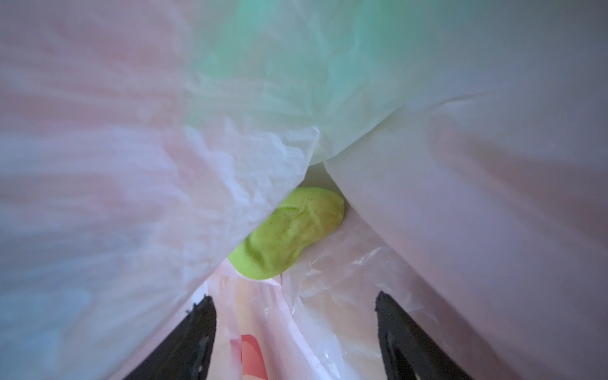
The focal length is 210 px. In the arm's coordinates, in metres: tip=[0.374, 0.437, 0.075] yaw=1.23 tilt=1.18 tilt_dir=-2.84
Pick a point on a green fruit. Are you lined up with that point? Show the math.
Green fruit: at (289, 233)
Spot straight below the gripper: (369, 296)
Error right in the image ≈ -0.034 m
Error up in the image ≈ 0.035 m
Image right, in the arm's axes = (cos(yaw), sin(yaw)) = (cos(1.23), sin(1.23)) = (0.334, 0.942)
Image up, in the arm's axes = (-sin(yaw), cos(yaw)) = (-0.942, 0.334)
Move = error right * image right + error up * image up = -0.034 * (0.334, 0.942) + 0.035 * (-0.942, 0.334) = (-0.044, -0.020) m
Target = tip + move = (0.374, 0.437) + (-0.044, -0.020) = (0.330, 0.417) m
Distance to move = sqrt((-0.044)^2 + (-0.020)^2) = 0.048 m
Lined up (within 0.02 m)? 0.048 >= 0.02, so no
